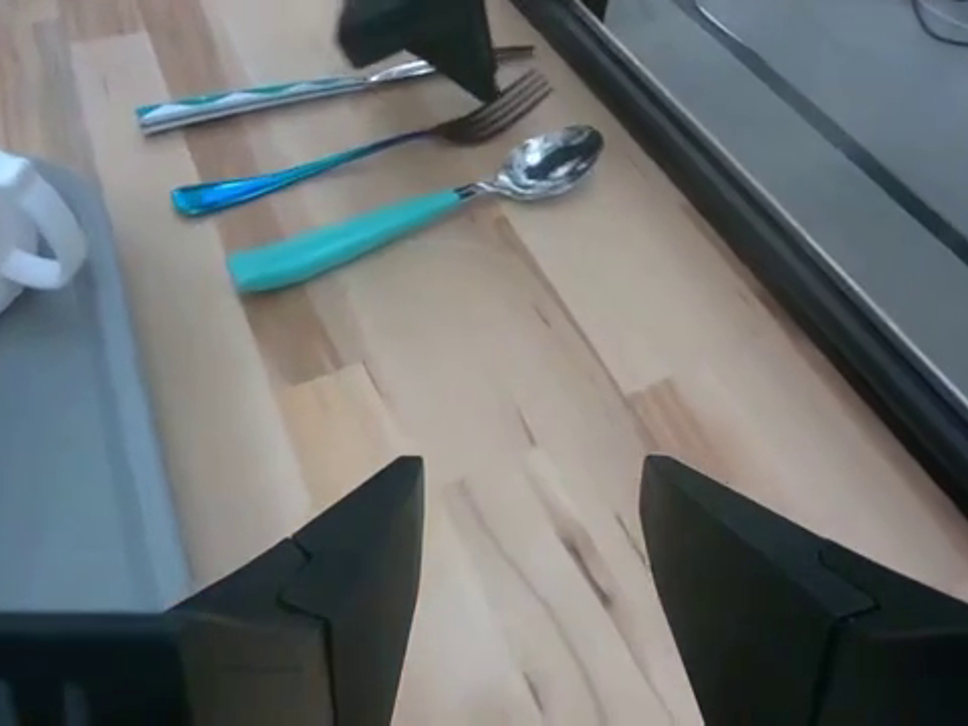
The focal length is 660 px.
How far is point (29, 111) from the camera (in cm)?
34.1
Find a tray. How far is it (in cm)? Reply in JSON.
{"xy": [17, 517], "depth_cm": 22.4}
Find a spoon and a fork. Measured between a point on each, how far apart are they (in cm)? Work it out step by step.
Spoon: at (551, 162), depth ≈ 32.6 cm
Fork: at (206, 198), depth ≈ 31.0 cm
Gap in the image plane ≈ 16.7 cm
Depth gap = 32.6 - 31.0 = 1.6 cm
Distance = √(gap in the image plane² + depth gap²) = √(16.7² + 1.6²) = 16.8 cm
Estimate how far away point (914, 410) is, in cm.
26.6
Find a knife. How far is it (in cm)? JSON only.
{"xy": [160, 117], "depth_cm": 33.6}
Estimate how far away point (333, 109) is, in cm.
36.1
